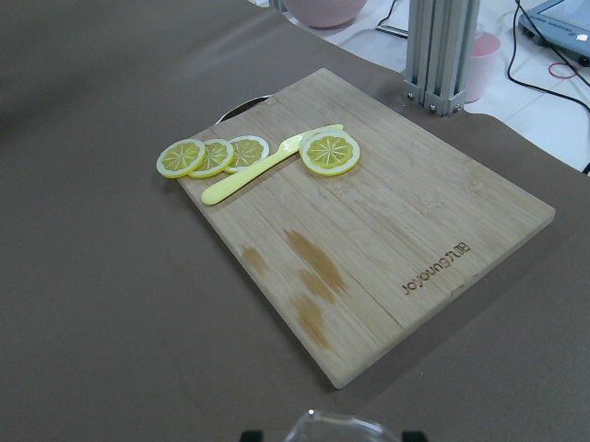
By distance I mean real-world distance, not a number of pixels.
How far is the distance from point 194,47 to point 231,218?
39.6 cm

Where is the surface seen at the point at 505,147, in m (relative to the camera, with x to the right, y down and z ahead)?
(0.212, -0.073, 0.432)

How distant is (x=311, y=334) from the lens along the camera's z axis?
0.32 meters

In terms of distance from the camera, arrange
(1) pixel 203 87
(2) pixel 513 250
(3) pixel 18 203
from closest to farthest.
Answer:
(2) pixel 513 250 → (3) pixel 18 203 → (1) pixel 203 87

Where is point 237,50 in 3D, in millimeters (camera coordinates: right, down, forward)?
(-89, -259, 650)

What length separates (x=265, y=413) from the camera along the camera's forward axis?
0.30 meters

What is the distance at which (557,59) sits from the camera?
69.2cm

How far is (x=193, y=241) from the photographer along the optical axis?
0.42 m

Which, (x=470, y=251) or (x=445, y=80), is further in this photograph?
(x=445, y=80)

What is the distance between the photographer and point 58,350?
1.187 ft

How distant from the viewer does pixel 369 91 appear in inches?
20.69

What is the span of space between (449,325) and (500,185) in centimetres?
14.3

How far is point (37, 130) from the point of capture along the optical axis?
1.927 ft

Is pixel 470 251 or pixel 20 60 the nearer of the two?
pixel 470 251

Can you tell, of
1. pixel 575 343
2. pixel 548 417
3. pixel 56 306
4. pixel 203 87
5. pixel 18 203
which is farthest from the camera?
pixel 203 87

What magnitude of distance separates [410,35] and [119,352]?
1.363 feet

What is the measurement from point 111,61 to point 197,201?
0.40 m

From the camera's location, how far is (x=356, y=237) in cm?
37.2

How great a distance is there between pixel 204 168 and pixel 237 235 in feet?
0.32

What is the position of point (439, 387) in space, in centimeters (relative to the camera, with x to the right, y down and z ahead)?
(10.1, 11.8, 30.0)

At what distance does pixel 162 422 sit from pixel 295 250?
0.17 meters

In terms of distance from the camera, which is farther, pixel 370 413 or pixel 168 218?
pixel 168 218

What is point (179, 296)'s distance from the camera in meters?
0.38
